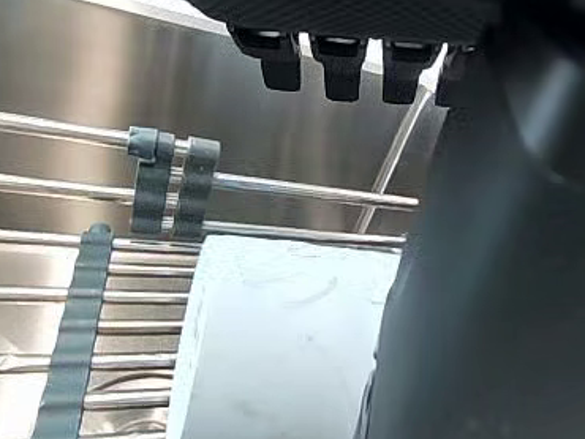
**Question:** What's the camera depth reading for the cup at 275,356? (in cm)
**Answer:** approx. 17.3cm

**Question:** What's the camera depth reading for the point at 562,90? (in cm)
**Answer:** approx. 3.9cm

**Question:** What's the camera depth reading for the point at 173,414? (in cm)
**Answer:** approx. 19.0cm

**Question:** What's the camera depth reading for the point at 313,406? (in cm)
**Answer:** approx. 17.2cm

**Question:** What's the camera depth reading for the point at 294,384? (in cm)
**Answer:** approx. 17.2cm

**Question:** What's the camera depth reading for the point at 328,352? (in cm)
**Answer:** approx. 17.4cm

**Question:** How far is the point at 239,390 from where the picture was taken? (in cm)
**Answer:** approx. 17.1cm

